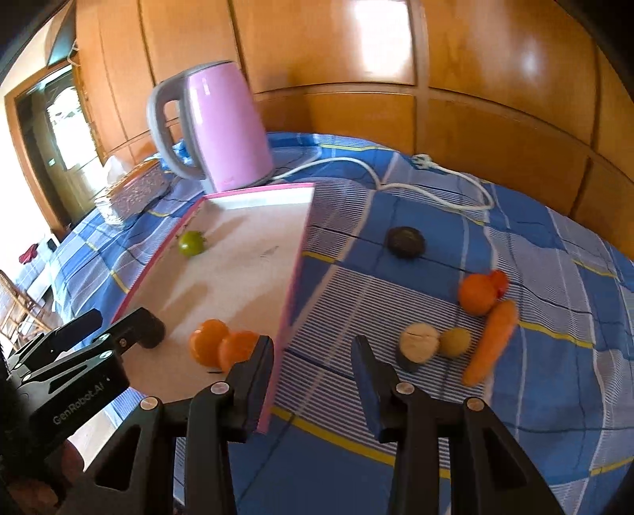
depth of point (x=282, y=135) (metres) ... 0.48
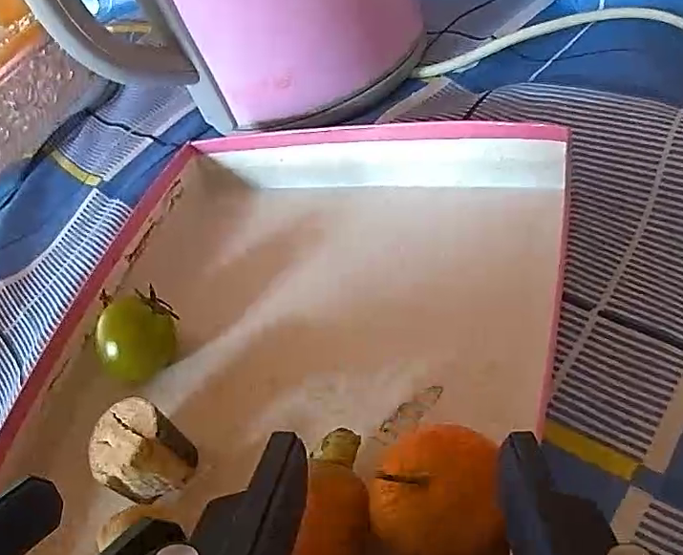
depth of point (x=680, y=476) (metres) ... 0.14
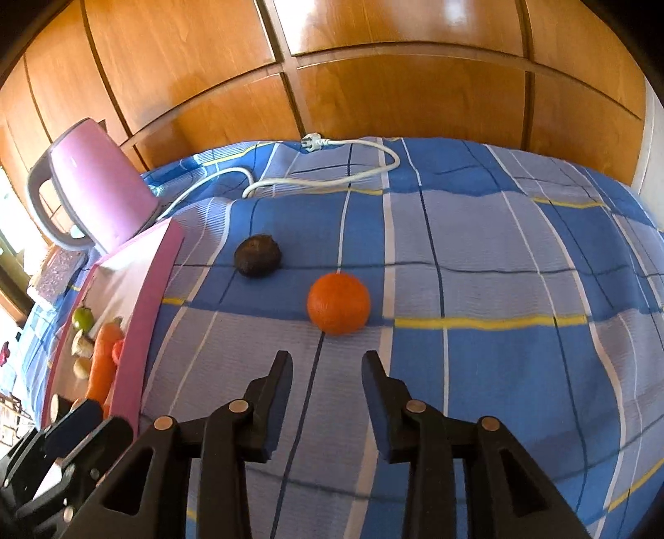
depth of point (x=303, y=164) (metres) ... 0.31
